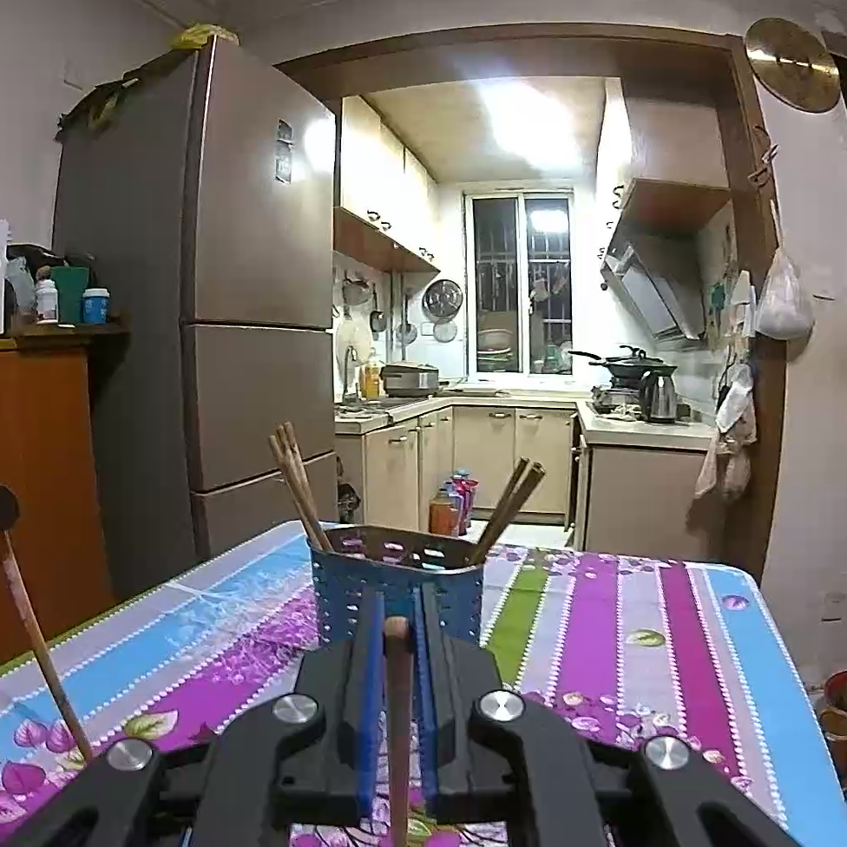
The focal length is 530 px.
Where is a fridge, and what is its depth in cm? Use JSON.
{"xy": [195, 202], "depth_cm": 93.1}
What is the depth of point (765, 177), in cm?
108.8
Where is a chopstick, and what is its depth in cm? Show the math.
Position in the image: (533, 476)
Edges: (469, 559), (538, 461)
Span in the image = sqrt((538 - 469)^2 + (559 - 461)^2) = 120 px
Actual span ≈ 9.0 cm
Depth = focal length * actual span / span in the image = 530 * 9.0 / 120 = 39.8 cm
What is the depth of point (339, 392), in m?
2.930
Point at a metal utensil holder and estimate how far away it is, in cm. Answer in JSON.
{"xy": [369, 567], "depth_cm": 40.2}
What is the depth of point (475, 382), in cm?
369.8
